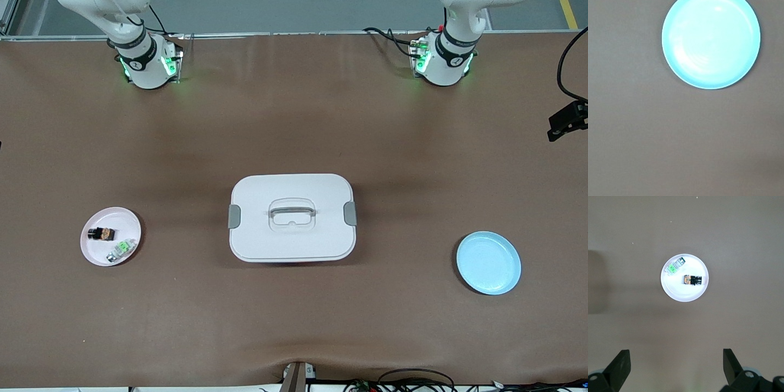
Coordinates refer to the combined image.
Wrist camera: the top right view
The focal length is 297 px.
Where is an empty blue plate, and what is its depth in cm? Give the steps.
Location: (712, 38)
Endpoints: (661, 38), (760, 38)
Apparent size = 760 - 661 = 99 px
Actual size ≈ 18.7 cm
Depth = focal length × actual size / apparent size = 297 × 18.7 / 99 = 56.1 cm
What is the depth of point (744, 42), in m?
0.560
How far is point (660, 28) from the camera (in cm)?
57.2
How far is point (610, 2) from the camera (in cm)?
56.9
